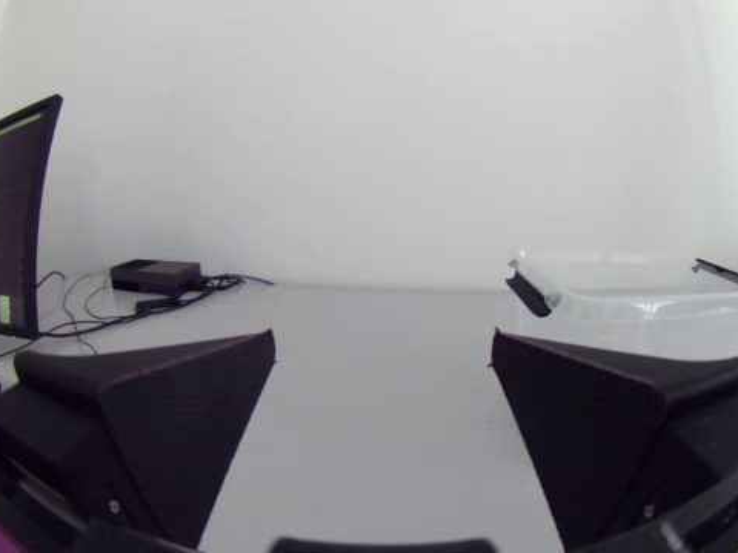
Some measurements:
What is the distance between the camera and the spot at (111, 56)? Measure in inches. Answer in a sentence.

The spot at (111, 56) sits 27.8 in from the camera.

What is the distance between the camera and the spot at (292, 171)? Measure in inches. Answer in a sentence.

The spot at (292, 171) sits 30.1 in from the camera.

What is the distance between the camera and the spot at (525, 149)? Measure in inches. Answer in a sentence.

The spot at (525, 149) sits 27.2 in from the camera.

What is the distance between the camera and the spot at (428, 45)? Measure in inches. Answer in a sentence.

The spot at (428, 45) sits 25.5 in from the camera.

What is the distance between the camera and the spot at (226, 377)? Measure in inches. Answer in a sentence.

The spot at (226, 377) sits 3.1 in from the camera.

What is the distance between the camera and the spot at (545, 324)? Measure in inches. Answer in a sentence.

The spot at (545, 324) sits 9.7 in from the camera.

